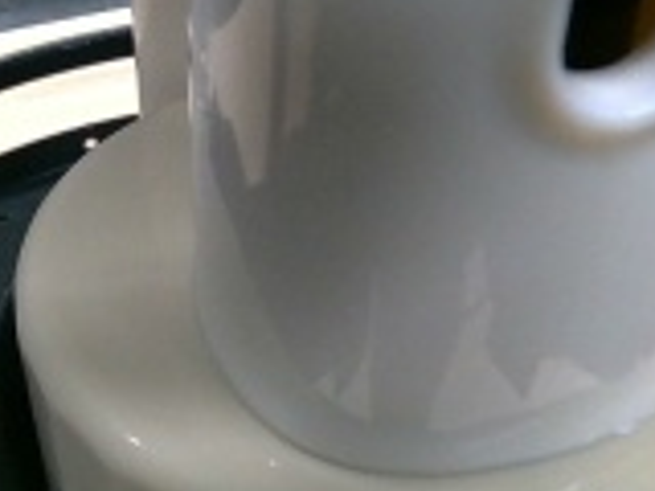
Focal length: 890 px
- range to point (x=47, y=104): 26 centimetres
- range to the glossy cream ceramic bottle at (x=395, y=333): 6 centimetres
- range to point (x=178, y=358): 7 centimetres
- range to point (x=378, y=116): 5 centimetres
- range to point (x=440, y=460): 6 centimetres
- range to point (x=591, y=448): 7 centimetres
